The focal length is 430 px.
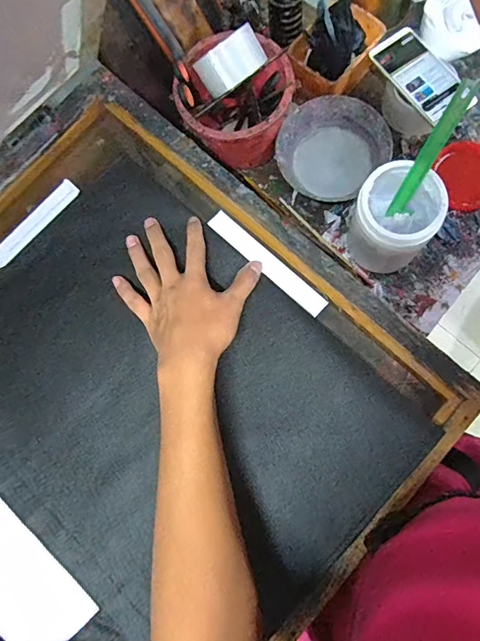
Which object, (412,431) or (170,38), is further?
(170,38)

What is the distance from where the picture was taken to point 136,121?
1.694ft

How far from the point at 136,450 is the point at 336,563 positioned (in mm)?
226

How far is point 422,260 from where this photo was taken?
1.928 feet

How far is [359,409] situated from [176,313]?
0.207 m

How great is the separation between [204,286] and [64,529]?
0.276 m

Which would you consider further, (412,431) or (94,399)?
(94,399)

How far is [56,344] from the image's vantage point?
1.573 ft

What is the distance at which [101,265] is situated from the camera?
0.486 meters

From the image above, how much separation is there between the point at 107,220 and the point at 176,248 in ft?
0.295

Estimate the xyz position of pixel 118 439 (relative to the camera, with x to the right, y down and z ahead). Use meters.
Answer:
(-0.124, 0.123, 0.457)

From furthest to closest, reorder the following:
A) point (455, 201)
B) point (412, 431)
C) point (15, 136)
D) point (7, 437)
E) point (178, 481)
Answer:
point (455, 201) → point (15, 136) → point (7, 437) → point (412, 431) → point (178, 481)

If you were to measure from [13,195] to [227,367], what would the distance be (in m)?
0.345

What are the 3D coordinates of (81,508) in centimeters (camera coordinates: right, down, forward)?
(-15.6, 18.7, 44.5)

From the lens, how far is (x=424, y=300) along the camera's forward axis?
1.911ft

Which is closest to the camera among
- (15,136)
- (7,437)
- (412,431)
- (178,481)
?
(178,481)

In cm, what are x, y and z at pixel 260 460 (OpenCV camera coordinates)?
(2.1, 13.9, 42.7)

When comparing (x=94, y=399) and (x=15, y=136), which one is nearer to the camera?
(x=94, y=399)

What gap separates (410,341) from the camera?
0.439 m

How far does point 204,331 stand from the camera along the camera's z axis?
0.395m

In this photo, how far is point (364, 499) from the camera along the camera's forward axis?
0.410 meters

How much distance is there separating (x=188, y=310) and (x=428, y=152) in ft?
1.032

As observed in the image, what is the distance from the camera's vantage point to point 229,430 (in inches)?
17.14
